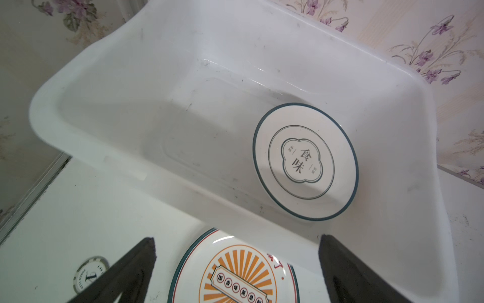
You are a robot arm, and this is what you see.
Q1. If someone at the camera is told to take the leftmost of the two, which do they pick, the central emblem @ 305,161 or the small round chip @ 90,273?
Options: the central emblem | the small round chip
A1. the small round chip

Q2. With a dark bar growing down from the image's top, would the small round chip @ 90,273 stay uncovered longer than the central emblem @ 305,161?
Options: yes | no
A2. yes

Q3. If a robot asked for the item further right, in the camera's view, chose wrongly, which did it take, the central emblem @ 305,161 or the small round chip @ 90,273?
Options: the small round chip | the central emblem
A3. the small round chip

